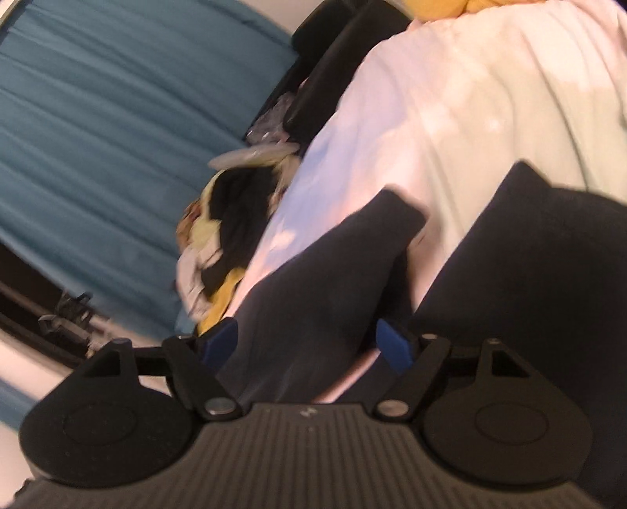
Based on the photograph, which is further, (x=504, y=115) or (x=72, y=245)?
(x=72, y=245)

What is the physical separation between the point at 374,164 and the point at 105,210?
55.58 inches

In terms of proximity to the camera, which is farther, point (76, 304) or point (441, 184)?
point (76, 304)

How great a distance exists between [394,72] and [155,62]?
4.513 feet

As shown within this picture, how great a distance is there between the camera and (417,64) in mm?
300

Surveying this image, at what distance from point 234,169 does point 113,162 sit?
0.707 meters

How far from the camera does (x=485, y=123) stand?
0.193 m

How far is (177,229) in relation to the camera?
4.191ft

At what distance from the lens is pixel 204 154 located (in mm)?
1345

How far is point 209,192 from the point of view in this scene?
1031 mm

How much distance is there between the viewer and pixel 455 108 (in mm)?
225

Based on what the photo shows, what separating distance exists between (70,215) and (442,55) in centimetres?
159.0

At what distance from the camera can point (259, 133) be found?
4.097ft

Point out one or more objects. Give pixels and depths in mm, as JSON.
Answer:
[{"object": "pale bedding", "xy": [451, 110], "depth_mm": 228}]

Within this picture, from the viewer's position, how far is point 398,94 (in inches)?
12.00

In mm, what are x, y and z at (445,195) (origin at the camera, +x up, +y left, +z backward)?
(44, -100, -200)

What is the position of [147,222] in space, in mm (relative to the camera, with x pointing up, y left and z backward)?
(163, 823, -1296)

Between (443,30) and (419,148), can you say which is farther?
(443,30)
